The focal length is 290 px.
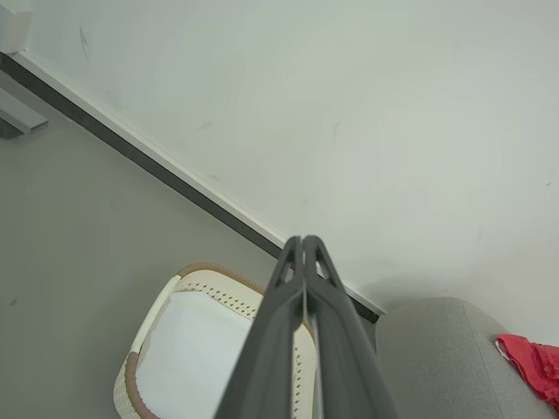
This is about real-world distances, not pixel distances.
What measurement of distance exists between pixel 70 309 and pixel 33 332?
0.053 m

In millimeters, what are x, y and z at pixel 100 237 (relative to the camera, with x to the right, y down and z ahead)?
(-334, 53, 544)

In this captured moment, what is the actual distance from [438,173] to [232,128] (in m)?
0.453

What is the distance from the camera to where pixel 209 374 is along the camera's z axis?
443 millimetres

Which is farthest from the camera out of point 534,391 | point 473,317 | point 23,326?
point 473,317

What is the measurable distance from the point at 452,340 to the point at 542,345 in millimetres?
198

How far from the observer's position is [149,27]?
1.752 ft

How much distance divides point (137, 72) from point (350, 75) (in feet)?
1.373

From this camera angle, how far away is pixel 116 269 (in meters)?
0.525

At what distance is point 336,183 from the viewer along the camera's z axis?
64.9cm

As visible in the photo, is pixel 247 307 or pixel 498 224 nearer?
pixel 247 307

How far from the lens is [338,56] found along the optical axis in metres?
0.506

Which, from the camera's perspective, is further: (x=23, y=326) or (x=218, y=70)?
(x=218, y=70)

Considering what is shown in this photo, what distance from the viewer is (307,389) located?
46.6 cm

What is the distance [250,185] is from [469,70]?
49.0cm

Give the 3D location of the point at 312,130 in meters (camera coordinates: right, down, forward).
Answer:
(0.070, -0.164, 0.589)

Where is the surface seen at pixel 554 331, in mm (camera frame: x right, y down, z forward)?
(867, 385, 797)

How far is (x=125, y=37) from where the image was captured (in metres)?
0.551

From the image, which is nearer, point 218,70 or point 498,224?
point 218,70

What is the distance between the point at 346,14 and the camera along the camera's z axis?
0.468 meters

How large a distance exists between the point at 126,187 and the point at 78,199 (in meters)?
0.102

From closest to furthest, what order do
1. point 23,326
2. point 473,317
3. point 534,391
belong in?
point 23,326 → point 534,391 → point 473,317

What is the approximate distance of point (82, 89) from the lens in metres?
0.625
